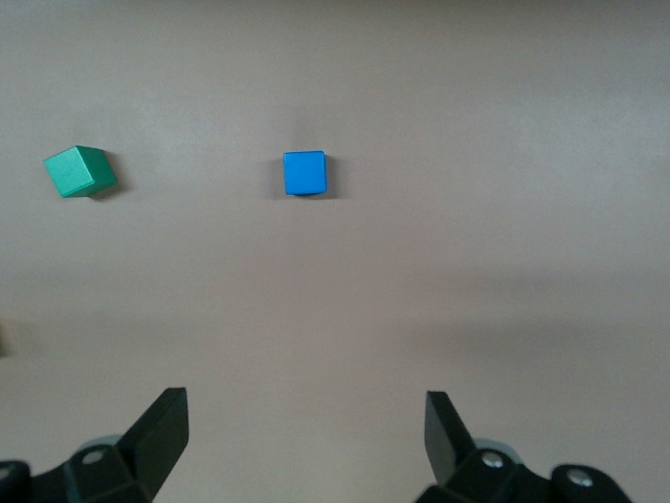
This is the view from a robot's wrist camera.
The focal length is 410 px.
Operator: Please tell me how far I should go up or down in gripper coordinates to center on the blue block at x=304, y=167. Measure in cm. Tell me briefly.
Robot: Shift 12.3 cm up.
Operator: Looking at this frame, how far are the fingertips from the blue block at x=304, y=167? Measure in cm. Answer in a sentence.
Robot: The distance separating the blue block at x=304, y=167 from the fingertips is 34.4 cm.
